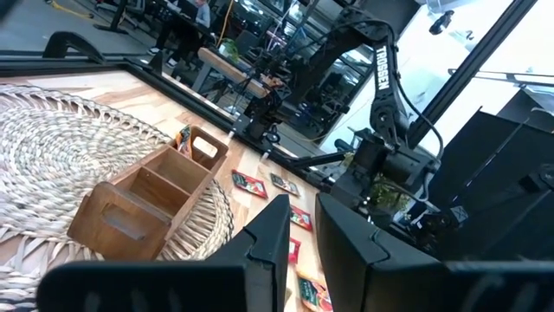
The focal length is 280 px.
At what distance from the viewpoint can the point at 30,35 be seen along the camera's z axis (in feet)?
8.898

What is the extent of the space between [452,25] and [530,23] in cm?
116.9

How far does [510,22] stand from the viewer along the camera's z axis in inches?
25.35

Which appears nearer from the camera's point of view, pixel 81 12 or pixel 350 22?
pixel 350 22

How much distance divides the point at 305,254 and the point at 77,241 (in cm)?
32.9

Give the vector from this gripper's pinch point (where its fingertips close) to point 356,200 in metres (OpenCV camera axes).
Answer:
(0.133, 0.058, 0.407)

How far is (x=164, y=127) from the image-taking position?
55.3 cm

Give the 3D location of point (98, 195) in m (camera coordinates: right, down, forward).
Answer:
(-0.147, 0.030, 0.227)

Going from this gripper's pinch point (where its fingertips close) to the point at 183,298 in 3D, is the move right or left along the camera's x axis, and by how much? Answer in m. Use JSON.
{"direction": "left", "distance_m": 0.022}

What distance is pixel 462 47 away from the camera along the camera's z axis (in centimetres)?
428.1

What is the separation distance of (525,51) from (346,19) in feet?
13.552

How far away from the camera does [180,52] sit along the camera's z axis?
13.980 ft

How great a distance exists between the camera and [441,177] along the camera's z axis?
9.095 ft

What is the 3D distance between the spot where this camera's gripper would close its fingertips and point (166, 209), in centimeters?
25.8

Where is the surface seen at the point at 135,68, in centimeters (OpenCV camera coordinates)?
(-36.5, -22.9, 71.0)

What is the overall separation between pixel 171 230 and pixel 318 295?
9.43 inches

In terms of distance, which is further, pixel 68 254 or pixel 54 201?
pixel 54 201

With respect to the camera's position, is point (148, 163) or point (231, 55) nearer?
point (148, 163)

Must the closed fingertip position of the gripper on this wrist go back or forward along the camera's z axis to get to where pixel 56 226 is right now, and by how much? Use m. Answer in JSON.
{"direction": "forward", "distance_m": 0.142}

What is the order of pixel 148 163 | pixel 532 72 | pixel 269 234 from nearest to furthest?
pixel 269 234, pixel 148 163, pixel 532 72

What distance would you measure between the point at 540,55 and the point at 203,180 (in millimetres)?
4545

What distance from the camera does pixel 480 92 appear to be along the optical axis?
370.8cm

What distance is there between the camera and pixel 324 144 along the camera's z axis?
5094 mm

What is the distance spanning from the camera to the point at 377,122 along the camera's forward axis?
540 millimetres

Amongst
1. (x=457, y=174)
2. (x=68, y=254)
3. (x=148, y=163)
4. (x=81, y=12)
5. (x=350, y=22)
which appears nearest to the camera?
(x=68, y=254)

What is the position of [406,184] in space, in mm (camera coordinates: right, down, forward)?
(228, 45, 499)

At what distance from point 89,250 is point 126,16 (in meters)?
5.179
